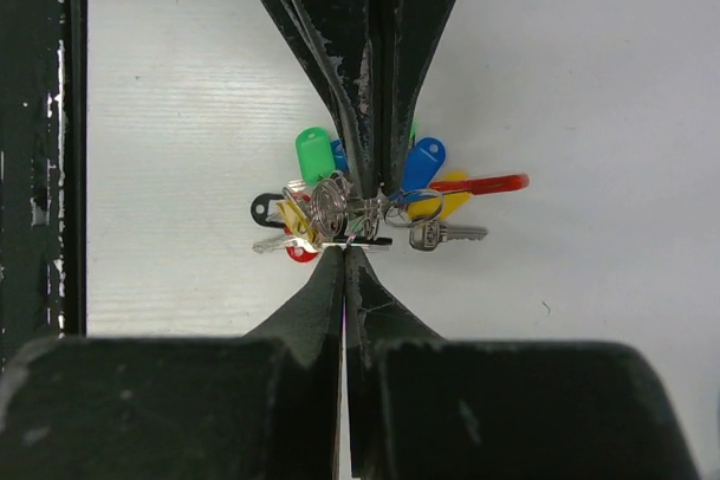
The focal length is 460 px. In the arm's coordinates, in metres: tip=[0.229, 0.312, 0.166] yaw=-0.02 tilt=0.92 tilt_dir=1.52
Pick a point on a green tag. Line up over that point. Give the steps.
Green tag: pixel (312, 142)
Where the gripper would land: (335, 236)
Gap right in the picture ≈ -0.014 m
Gap up in the picture ≈ 0.059 m
Picture right, in the arm's axes = (cos(yaw), sin(yaw)) = (cos(-0.02), sin(-0.02)) = (1.000, -0.020)
Picture up, in the arm's axes = (-sin(yaw), cos(yaw)) = (0.020, 1.000)
Move = gap right × picture right + gap up × picture up = -0.014 × (1.000, -0.020) + 0.059 × (0.020, 1.000) = (-0.013, 0.059) m
Goal = tip + move = (0.229, 0.312) + (-0.013, 0.059) = (0.216, 0.371) m
Length of the move = √((-0.013)² + 0.059²) = 0.060 m
Already lined up (within 0.02 m)? 0.060 ≥ 0.02, so no
